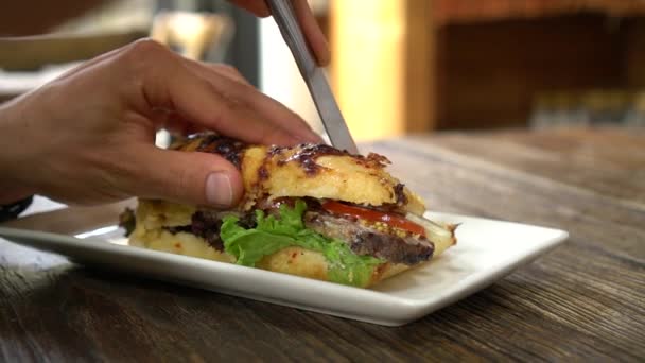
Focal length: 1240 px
What depth does the camera see the toasted bun top at in centimetres? A rough figure will do. Tell me briefly. Answer: 59 centimeters.
Work out how far the sliced tomato is from the camera's viewpoint. (in centimetres) A rough figure will do. Tell me briefly. Answer: The sliced tomato sits about 58 centimeters away.
Tell me the distance between the camera and the sandwich. (in centimetres) A rough figure will do. Tell me briefly. Answer: 59 centimeters, roughly.
Find the distance between the toasted bun top seen at x=309, y=172 and the sliced tomato seen at x=373, y=217. (in centimetres) A rough figure will do. Tell me briefly. Answer: Straight line: 4 centimeters.
How far apart are the green lettuce leaf seen at x=294, y=236 and the point at x=351, y=247 in real space, point to point in centimetres? A rough figure will do. Tell me briefly. Answer: Approximately 3 centimeters.
How far is the beef patty seen at x=327, y=228 from where the picture was taken in centimetres? A rough figure will do. Tell me briefly. Answer: 59 centimeters or so.
Give me the depth of the green lettuce leaf. (in centimetres) A rough figure will do. Tell me briefly. Answer: About 59 centimeters.
Check: the point at x=19, y=7 nearer than 90 centimeters to camera? (yes/no) Answer: yes
